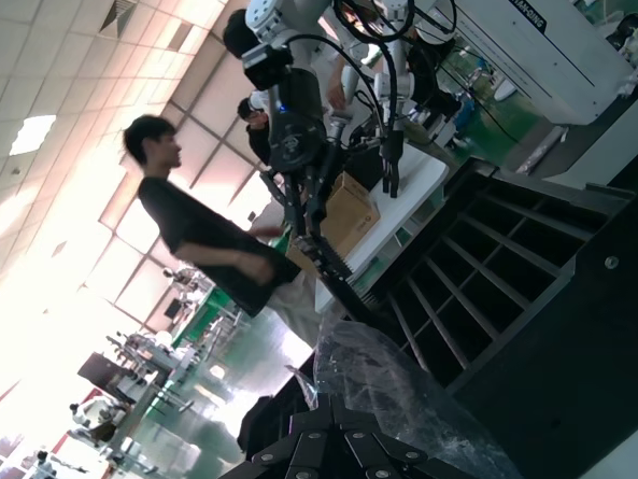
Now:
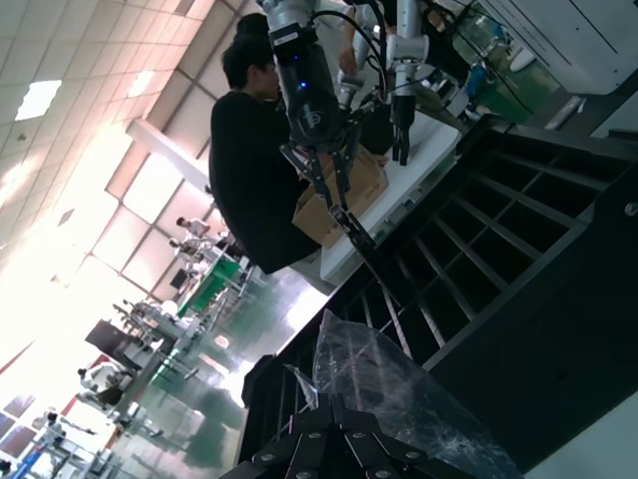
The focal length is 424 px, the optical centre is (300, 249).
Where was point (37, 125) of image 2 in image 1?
[31, 159]
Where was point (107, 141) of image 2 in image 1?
[100, 173]
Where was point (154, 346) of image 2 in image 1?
[148, 378]
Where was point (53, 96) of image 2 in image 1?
[47, 130]
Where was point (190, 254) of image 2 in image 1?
[185, 284]
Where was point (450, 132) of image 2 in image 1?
[438, 166]
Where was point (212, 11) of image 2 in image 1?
[204, 46]
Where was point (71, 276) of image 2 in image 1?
[63, 308]
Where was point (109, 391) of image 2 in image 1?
[102, 427]
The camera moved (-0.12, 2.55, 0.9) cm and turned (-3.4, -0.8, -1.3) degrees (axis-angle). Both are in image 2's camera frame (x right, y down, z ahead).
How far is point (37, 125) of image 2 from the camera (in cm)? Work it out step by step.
Same point in image 1: (31, 159)
Lens distortion: small
Corrected for the turn = (31, 159) rotated by (3.4, 0.8, 1.3) degrees = (38, 127)
Shift in y = 127 − 125 = 2 px, too small to triangulate
Depth by eye ≈ 491.6 cm
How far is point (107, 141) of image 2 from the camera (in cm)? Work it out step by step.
Same point in image 1: (100, 173)
Lens distortion: small
Corrected for the turn = (100, 173) rotated by (3.4, 0.8, 1.3) degrees = (107, 143)
Shift in y = 143 − 141 = 2 px, too small to triangulate
Depth by eye ≈ 685.3 cm
